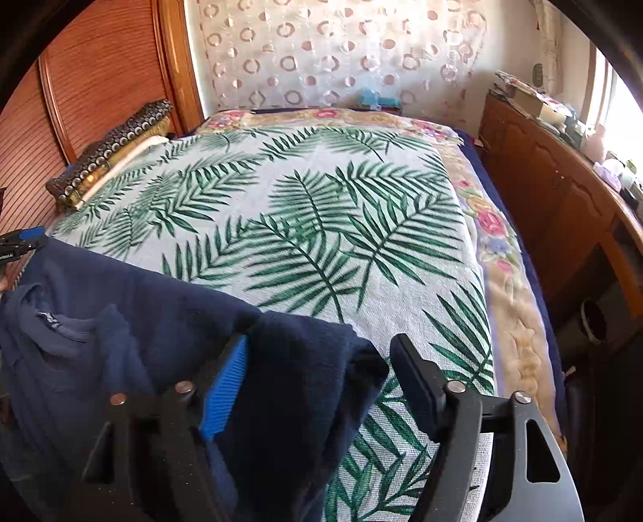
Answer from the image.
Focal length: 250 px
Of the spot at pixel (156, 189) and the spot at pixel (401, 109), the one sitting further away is the spot at pixel (401, 109).
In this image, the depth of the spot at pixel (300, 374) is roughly 3.8 in.
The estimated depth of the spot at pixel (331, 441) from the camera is 3.3 in.
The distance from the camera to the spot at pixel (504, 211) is 24.9 in.
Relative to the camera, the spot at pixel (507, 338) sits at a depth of 14.3 in.
